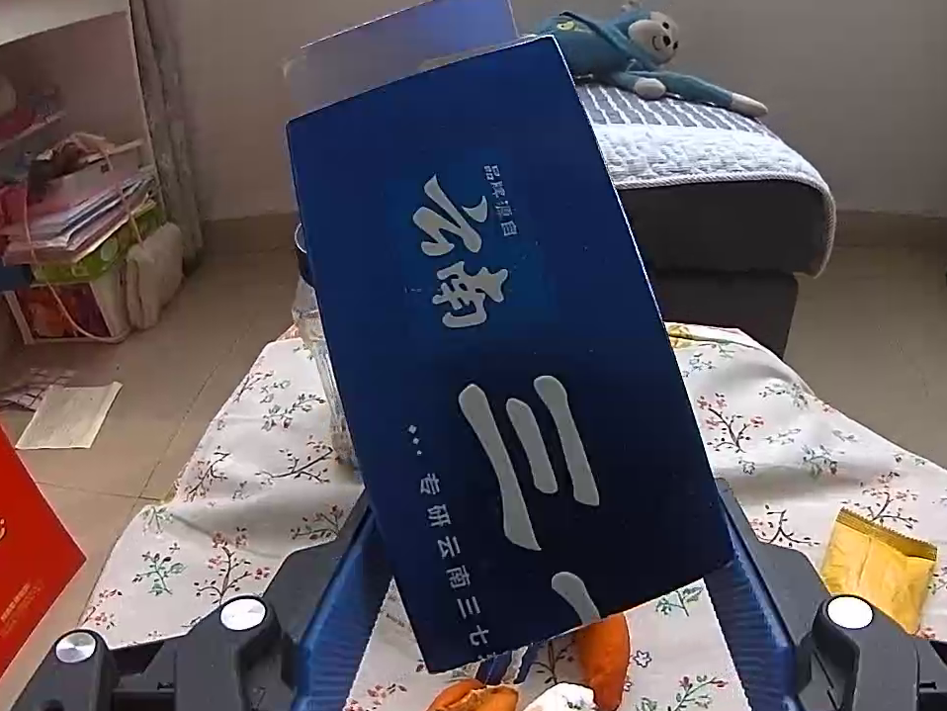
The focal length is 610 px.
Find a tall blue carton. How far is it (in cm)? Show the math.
Pixel: (518, 409)
Edge pixels: (334, 371), (642, 268)
Apparent size = √((642 − 334)² + (371 − 268)²) = 325 px
Real size ≈ 5.4 cm
Distance = focal length × real size ÷ apparent size = 610 × 5.4 ÷ 325 = 10.1 cm
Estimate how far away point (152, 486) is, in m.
0.708
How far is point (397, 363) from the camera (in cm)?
9.7
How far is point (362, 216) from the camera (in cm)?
10.0
